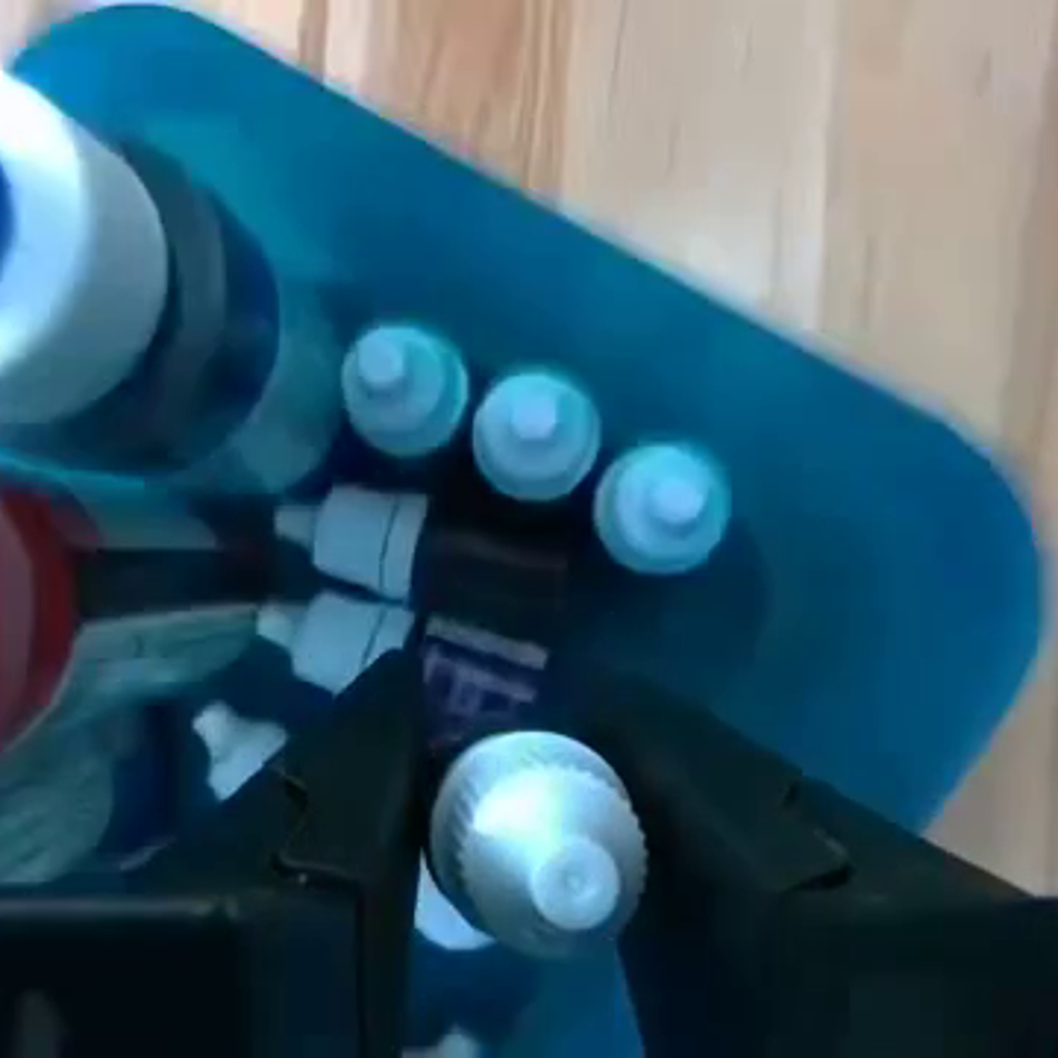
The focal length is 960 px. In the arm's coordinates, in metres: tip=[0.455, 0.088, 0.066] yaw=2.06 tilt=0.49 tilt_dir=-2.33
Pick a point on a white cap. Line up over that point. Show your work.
White cap: pixel (521, 792)
Where the gripper would land: (520, 703)
Error right in the image ≈ 0.003 m
Error up in the image ≈ -0.005 m
Image right, in the arm's axes = (cos(yaw), sin(yaw)) = (cos(2.06), sin(2.06)) = (-0.470, 0.883)
Image up, in the arm's axes = (-sin(yaw), cos(yaw)) = (-0.883, -0.470)
Move = error right × image right + error up × image up = 0.003 × (-0.470, 0.883) + (-0.005) × (-0.883, -0.470) = (0.003, 0.005) m
Target = tip + move = (0.455, 0.088) + (0.003, 0.005) = (0.458, 0.093) m
Length of the move = √(0.003² + 0.005²) = 0.006 m
Lined up before moving (within 0.02 m)? 0.006 < 0.02, so yes
